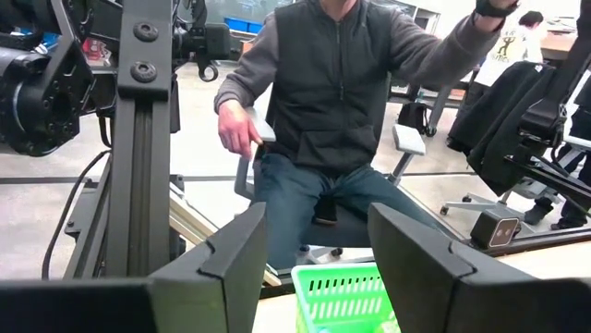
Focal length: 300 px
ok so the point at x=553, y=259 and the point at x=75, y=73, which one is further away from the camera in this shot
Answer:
The point at x=553, y=259
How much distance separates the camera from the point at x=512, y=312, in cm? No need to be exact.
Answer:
5 centimetres
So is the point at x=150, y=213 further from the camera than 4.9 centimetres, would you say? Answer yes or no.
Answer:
Yes
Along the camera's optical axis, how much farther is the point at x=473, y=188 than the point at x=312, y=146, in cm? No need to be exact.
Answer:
189 centimetres
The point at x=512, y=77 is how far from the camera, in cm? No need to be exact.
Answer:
172 centimetres
